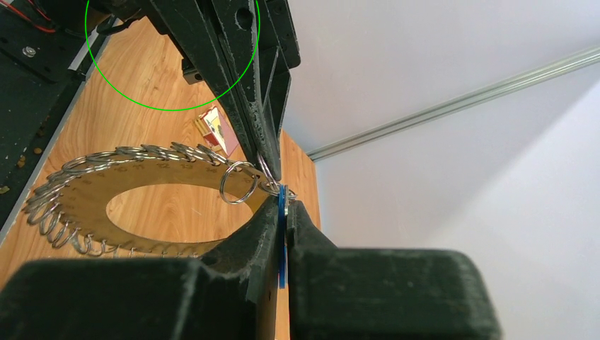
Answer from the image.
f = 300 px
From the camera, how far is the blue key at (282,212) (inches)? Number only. 4.8
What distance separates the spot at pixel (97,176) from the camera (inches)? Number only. 5.4
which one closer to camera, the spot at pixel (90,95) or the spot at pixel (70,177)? spot at pixel (70,177)
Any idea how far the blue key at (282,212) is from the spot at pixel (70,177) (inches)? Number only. 3.9
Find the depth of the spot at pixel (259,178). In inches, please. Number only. 6.1
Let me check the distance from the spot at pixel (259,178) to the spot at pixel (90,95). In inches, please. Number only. 13.5
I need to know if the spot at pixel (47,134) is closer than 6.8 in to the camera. no
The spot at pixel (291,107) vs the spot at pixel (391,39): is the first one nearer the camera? no
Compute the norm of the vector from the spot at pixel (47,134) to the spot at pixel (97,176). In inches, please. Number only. 10.1
